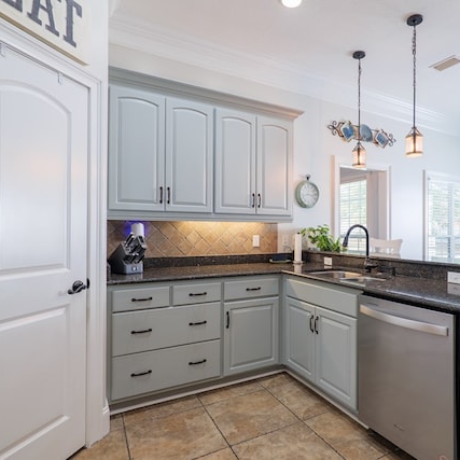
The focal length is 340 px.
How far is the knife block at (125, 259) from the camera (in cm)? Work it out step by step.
Endpoints: (107, 259), (143, 259)
True size ≈ 27.0 cm
Apparent size = 143 − 107 = 36 px
Distance from the camera = focal length × true size / apparent size = 340 × 27.0 / 36 = 255.0 cm
